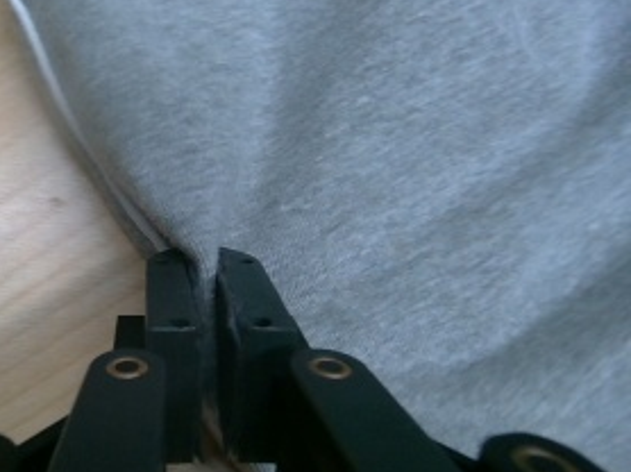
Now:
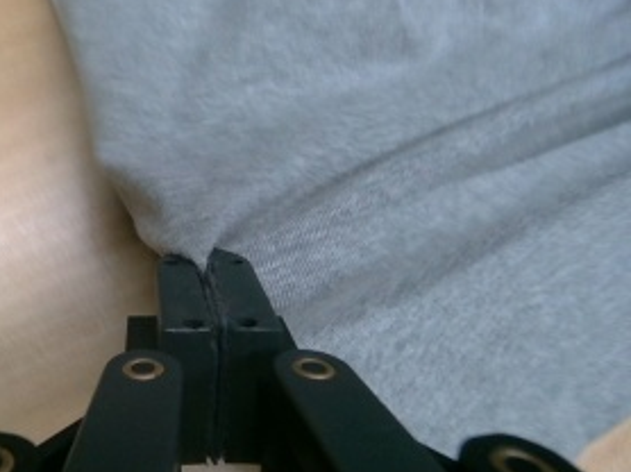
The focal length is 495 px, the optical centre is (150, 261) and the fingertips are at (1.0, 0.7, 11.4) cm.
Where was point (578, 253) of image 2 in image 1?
out of view
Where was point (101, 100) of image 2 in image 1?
[98, 113]
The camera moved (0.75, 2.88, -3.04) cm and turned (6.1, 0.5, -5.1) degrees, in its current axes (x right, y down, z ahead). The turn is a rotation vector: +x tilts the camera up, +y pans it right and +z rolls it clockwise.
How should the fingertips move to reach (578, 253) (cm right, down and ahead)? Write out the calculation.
Match in image 1: out of view, so can't triangulate
Depth by eye ~ 17.9 cm
Right of the camera ~ 15.7 cm
Down from the camera ~ -0.3 cm
Offset = (right, down, depth) - fingertips = (15.7, -0.3, 17.9) - (1.0, 0.7, 11.4) = (14.7, -1.0, 6.5) cm
Between the fingers? no
